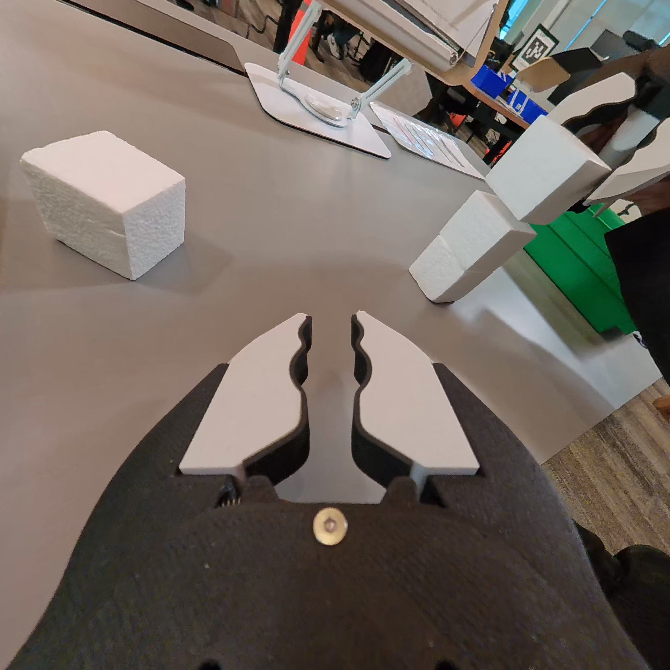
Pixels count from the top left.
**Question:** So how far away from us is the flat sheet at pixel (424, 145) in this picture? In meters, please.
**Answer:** 0.621 m

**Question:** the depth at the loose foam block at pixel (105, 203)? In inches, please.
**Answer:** 5.2 in

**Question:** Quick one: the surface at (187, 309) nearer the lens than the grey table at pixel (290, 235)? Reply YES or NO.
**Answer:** YES

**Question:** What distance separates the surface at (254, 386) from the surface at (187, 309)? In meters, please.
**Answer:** 0.116 m

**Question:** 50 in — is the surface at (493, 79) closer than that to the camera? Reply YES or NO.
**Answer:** NO

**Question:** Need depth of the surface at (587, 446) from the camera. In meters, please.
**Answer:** 1.515 m

